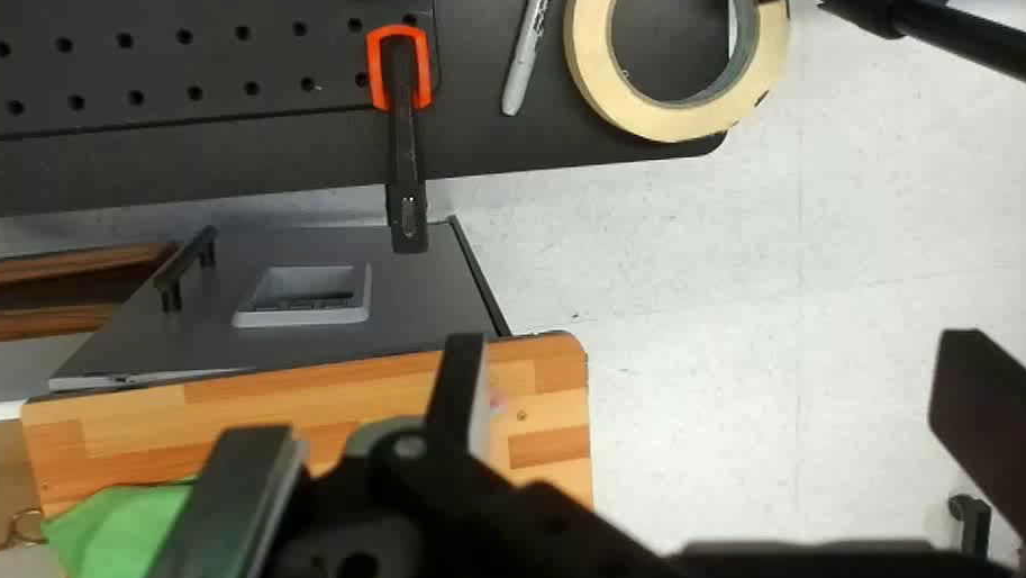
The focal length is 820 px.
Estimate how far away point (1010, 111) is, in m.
1.276
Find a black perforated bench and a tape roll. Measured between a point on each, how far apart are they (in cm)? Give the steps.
Black perforated bench: at (199, 146), depth: about 54.1 cm
Tape roll: at (596, 35), depth: about 54.8 cm
Offset in the image plane: about 27.1 cm
Depth offset = 54.8 - 54.1 = 0.7 cm
Total distance = sqrt(offset in the image plane^2 + depth offset^2) = sqrt(27.1^2 + 0.7^2) = 27.1 cm
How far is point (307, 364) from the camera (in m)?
0.600
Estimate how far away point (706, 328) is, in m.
1.252
